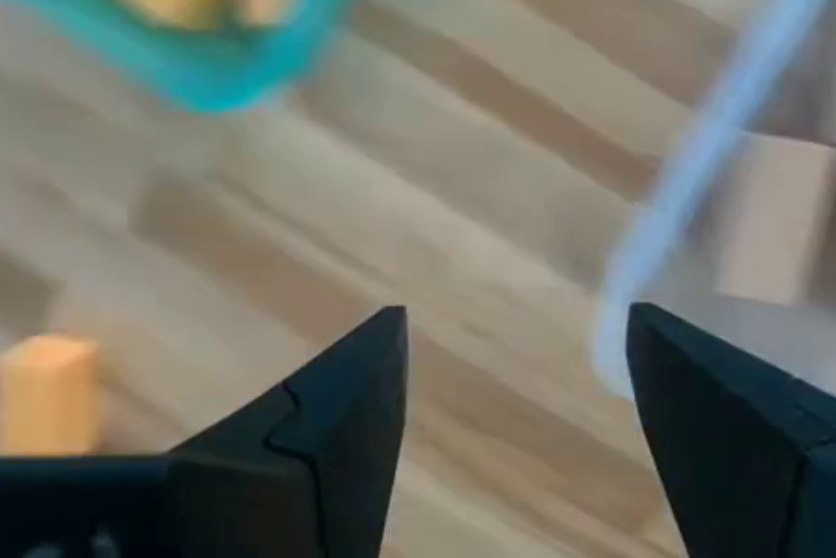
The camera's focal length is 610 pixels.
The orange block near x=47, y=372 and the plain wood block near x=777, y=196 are 32 centimetres apart.
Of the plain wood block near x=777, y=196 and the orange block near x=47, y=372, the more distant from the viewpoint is the orange block.
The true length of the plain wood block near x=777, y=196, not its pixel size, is 6 centimetres.
